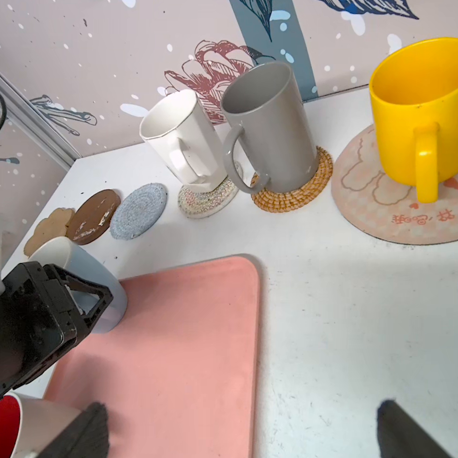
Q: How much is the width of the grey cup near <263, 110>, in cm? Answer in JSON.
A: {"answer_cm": 9.1}
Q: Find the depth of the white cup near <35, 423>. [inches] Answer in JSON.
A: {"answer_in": 10.7}
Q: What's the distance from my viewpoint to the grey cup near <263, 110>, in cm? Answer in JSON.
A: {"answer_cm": 30.0}
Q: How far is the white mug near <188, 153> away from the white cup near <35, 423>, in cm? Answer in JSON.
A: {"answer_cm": 29.3}
